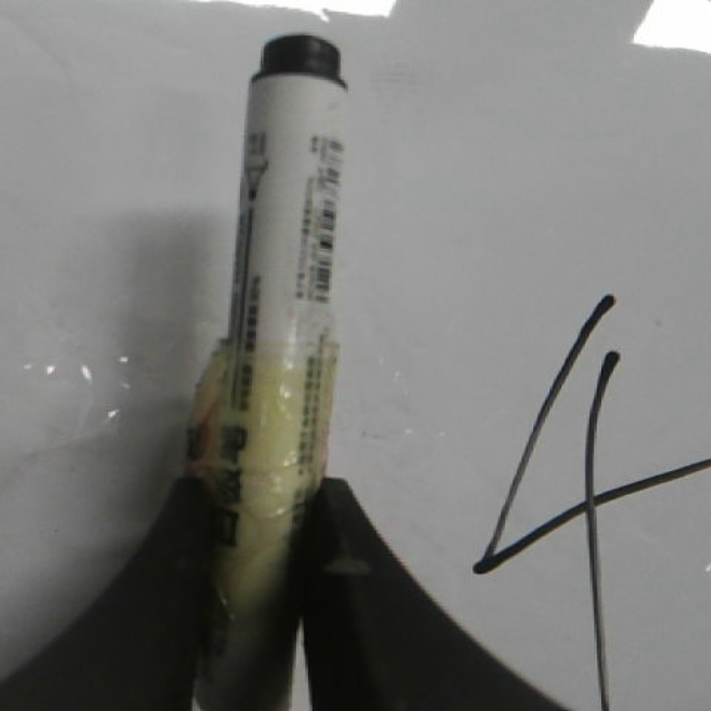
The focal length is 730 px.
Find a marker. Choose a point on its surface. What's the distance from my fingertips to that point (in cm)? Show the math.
Where the fingertips would meet: at (259, 533), depth ≈ 11.6 cm
Marker: at (265, 391), depth ≈ 9.9 cm
Forward = object depth - fingertip depth = 9.9 - 11.6 = -1.7 cm
Right of the fingertips ≈ 0.1 cm
Down from the fingertips ≈ -2.4 cm
Straight-line distance = √(forward² + right² + down²) = √((-1.7)² + 0.1² + (-2.4)²) = 2.9 cm
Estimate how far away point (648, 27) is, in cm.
19.3
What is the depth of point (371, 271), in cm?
16.1
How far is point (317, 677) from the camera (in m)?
0.095
